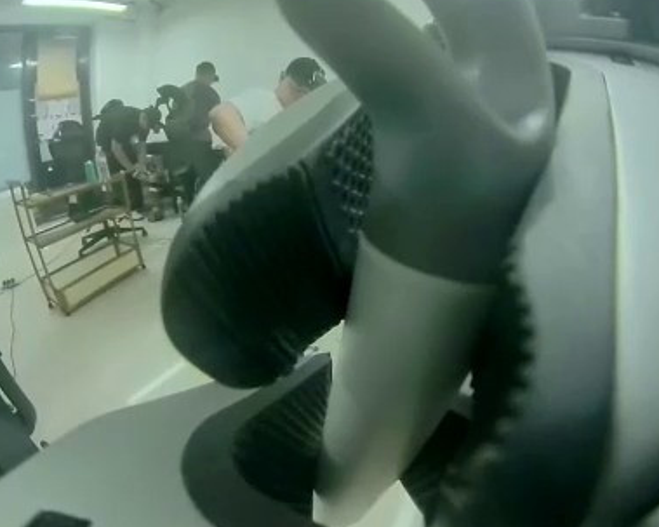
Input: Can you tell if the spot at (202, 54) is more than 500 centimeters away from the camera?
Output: no
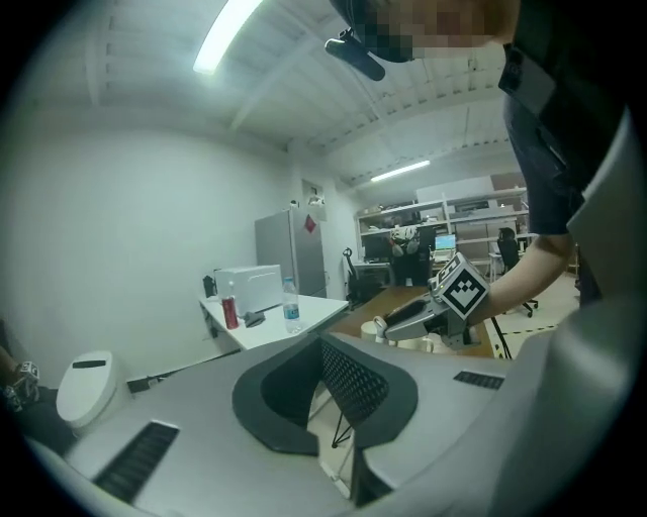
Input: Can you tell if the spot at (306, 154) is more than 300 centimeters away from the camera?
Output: no
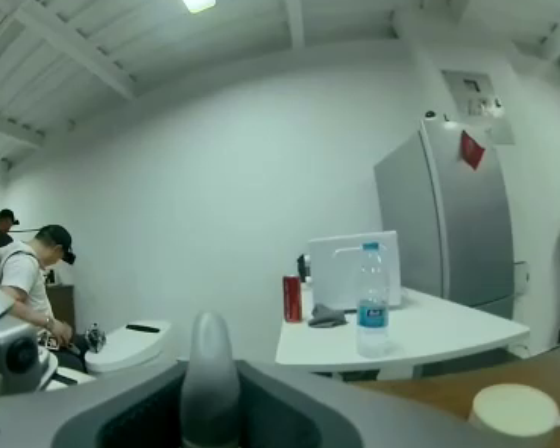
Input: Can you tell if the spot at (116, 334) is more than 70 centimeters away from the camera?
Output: yes
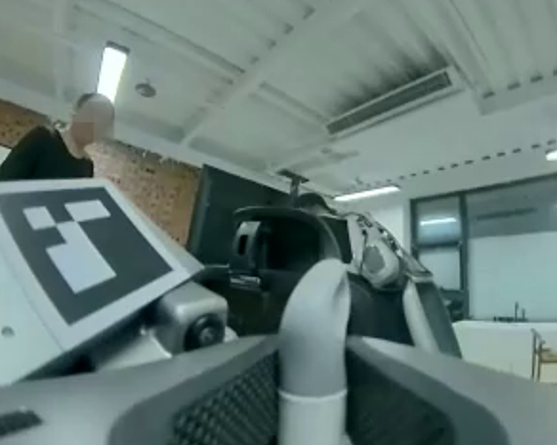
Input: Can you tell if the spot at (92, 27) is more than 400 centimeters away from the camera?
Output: no
